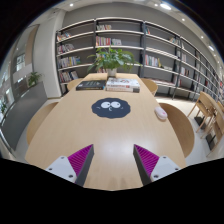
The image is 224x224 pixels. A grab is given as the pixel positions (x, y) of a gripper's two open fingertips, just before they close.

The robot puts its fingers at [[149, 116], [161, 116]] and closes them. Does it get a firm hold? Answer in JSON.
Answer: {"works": false, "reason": "finger_hits_object"}

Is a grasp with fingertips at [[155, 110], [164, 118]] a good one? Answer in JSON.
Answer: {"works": false, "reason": "too_narrow"}

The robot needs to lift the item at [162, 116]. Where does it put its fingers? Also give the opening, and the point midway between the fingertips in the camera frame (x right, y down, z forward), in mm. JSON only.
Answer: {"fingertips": [[156, 118], [167, 118]], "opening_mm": 79, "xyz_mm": [262, 34, 404]}

